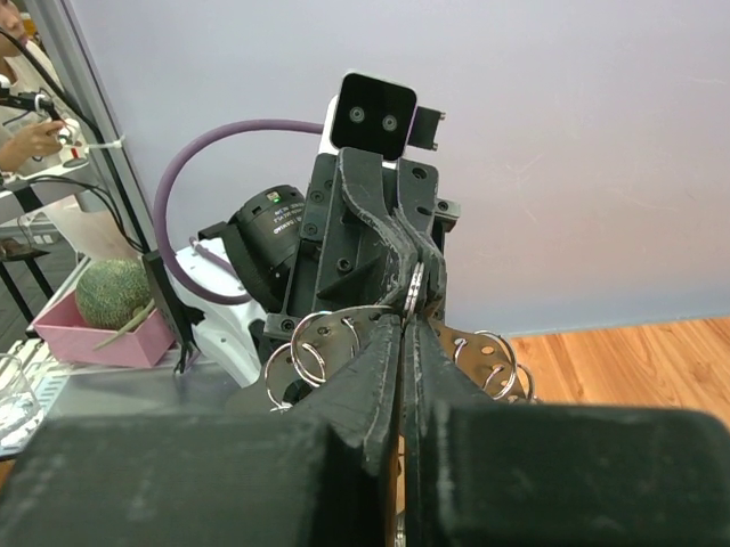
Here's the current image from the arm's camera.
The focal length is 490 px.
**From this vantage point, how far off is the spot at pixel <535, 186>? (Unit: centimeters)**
64.0 cm

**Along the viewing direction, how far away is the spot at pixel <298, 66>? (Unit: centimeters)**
55.2 cm

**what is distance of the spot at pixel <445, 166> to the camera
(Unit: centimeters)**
62.4 cm

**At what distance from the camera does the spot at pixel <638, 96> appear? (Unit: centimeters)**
57.0 cm

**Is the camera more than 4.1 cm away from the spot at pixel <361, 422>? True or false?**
true

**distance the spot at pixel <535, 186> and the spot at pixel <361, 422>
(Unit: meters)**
0.627 m

